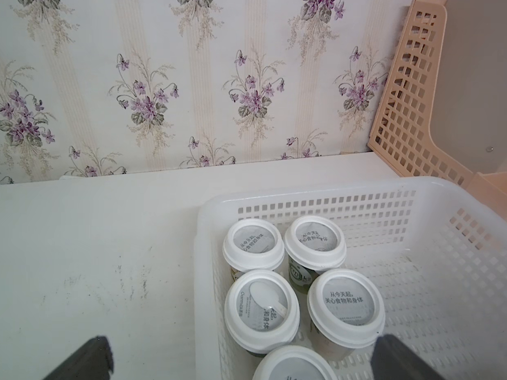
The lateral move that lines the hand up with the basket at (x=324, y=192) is 10.5 cm right.
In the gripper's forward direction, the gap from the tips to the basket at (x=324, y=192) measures 25.8 cm.
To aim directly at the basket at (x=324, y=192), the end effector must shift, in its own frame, down.
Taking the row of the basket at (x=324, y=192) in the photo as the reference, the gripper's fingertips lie below it.
